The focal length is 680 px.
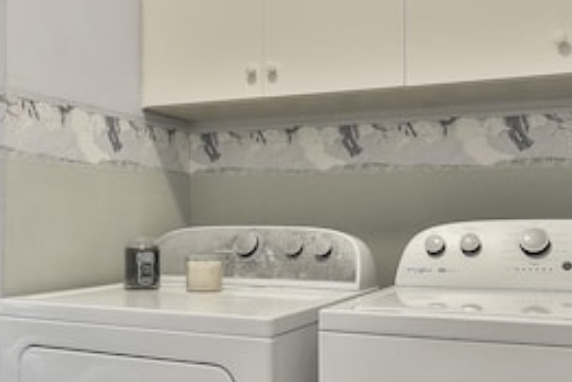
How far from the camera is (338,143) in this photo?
86.6 inches

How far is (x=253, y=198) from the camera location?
7.58ft

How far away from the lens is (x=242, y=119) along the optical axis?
2.34 metres

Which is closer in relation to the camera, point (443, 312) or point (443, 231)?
point (443, 312)

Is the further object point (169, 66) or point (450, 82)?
point (169, 66)

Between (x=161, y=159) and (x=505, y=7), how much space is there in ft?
3.80

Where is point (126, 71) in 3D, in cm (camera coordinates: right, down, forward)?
(-48, -36, 208)

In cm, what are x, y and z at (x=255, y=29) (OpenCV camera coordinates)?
(-9, -46, 199)

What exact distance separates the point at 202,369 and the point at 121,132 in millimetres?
951

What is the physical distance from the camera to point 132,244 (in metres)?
1.87

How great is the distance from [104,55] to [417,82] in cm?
90

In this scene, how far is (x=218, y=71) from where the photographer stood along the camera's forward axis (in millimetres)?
2038

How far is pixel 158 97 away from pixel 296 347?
40.8 inches

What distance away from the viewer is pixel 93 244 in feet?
6.33

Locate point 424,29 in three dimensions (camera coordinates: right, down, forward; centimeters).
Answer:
(36, -41, 178)

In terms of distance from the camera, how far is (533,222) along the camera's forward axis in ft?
5.57

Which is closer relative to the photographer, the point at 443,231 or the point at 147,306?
the point at 147,306

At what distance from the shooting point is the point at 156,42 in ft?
6.96

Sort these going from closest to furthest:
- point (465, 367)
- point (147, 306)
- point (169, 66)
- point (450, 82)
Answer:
1. point (465, 367)
2. point (147, 306)
3. point (450, 82)
4. point (169, 66)

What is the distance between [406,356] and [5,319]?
969mm

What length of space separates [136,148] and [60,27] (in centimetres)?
44

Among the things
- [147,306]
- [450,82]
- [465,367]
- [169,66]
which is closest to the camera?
[465,367]

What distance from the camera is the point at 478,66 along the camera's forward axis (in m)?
1.71
